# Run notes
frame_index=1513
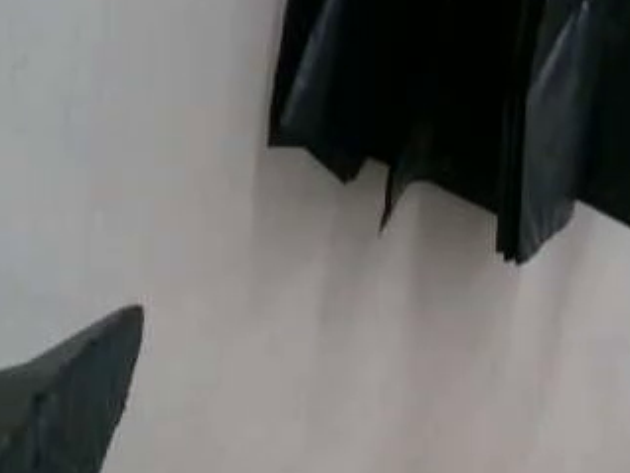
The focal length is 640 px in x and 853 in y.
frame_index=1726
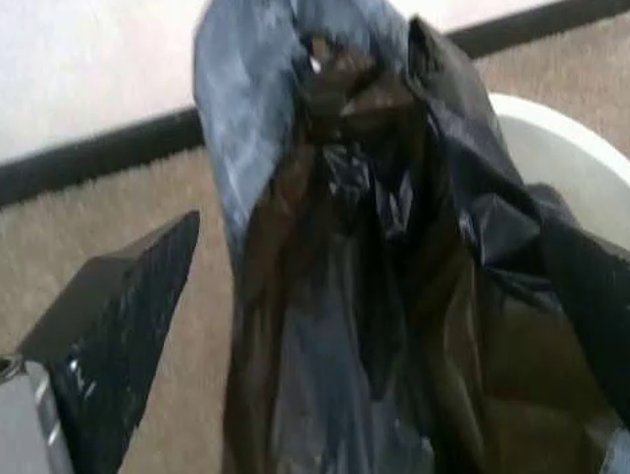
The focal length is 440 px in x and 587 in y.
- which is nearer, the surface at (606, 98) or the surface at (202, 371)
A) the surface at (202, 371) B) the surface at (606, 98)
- A
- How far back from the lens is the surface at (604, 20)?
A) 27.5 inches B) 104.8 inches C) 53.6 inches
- A
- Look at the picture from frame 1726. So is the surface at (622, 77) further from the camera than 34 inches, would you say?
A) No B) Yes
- A
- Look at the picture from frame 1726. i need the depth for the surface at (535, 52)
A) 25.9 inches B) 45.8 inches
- A
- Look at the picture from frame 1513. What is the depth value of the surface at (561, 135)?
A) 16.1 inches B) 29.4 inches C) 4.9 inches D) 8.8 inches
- A
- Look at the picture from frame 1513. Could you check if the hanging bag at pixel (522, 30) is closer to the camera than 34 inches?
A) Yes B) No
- A
